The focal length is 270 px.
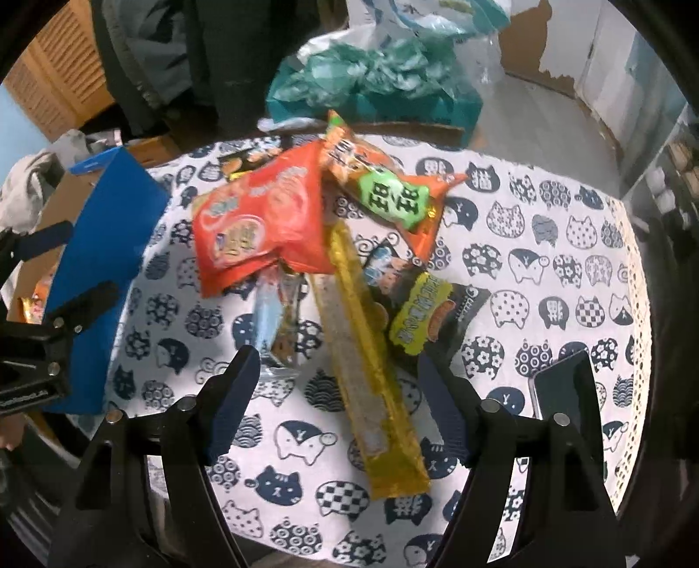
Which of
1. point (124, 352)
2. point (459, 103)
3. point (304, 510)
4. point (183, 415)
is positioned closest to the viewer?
point (183, 415)

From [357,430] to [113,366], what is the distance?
0.274 m

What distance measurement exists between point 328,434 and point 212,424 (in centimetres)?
14.7

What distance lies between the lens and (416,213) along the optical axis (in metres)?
0.199

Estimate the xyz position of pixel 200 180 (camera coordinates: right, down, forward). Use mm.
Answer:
(-168, -124, 280)

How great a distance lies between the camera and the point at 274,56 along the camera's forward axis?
33.2 centimetres

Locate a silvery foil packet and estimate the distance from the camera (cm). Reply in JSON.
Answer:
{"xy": [279, 323], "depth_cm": 20.2}

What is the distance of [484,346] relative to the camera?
0.653ft

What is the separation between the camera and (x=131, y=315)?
231 mm

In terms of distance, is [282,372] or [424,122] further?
[424,122]

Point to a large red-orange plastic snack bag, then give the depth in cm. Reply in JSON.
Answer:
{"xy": [261, 218], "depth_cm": 18.1}

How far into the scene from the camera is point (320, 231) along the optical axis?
0.175 metres

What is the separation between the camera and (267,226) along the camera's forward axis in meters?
0.179

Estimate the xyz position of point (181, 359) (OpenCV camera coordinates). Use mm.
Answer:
(-149, 74, 218)

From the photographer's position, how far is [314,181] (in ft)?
0.558

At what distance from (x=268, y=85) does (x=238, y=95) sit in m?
0.055

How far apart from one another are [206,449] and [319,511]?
0.159 meters

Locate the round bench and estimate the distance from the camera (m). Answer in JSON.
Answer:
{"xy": [546, 245], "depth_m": 0.212}

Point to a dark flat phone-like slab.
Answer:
[563,393]

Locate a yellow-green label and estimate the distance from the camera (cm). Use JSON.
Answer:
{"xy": [427, 318], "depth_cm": 18.5}

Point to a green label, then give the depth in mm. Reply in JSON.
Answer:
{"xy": [393, 196], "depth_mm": 197}

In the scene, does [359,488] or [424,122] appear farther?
[424,122]

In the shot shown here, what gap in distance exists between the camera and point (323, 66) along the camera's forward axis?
0.280 metres
